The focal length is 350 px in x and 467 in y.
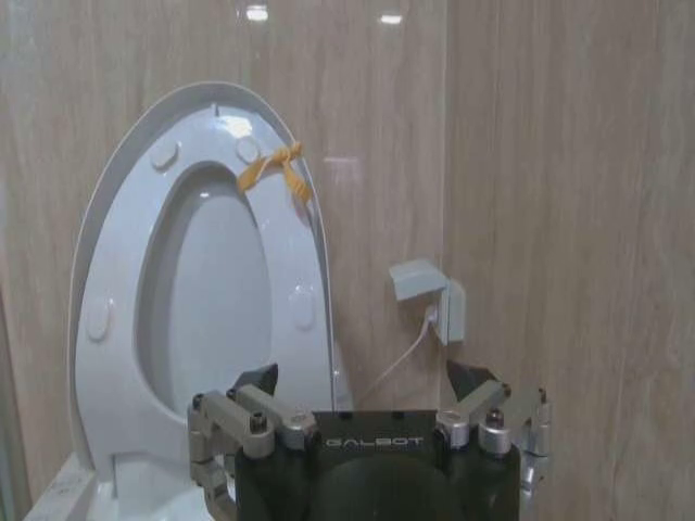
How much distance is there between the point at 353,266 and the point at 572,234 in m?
0.522

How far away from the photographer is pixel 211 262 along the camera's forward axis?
22.66 inches

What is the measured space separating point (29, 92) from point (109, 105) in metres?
0.163

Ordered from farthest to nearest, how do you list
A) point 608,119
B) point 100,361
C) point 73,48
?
point 73,48 → point 100,361 → point 608,119

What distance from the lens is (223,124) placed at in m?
0.567

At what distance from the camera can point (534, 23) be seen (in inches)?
19.04

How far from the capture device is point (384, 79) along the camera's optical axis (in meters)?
0.825

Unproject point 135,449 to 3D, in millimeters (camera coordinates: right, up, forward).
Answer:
(-319, -207, 511)

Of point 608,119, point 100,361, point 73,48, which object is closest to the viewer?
point 608,119

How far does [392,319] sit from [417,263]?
0.142 meters

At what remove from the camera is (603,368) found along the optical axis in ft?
1.193

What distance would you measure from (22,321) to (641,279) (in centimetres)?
111.7

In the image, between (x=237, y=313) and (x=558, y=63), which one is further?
(x=237, y=313)

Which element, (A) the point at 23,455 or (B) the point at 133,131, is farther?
(A) the point at 23,455

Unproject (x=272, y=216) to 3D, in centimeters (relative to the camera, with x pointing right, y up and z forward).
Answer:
(-12.1, 5.4, 53.5)

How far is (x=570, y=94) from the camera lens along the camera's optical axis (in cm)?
41.3

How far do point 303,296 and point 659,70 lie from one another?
430 millimetres

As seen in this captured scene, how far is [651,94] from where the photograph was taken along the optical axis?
1.024ft

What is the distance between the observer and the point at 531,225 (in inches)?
19.36

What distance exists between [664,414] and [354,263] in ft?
2.067

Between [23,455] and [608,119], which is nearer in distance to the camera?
[608,119]

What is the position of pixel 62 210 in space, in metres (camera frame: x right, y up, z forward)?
(-0.654, 0.090, 0.784)

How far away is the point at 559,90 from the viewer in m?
0.433
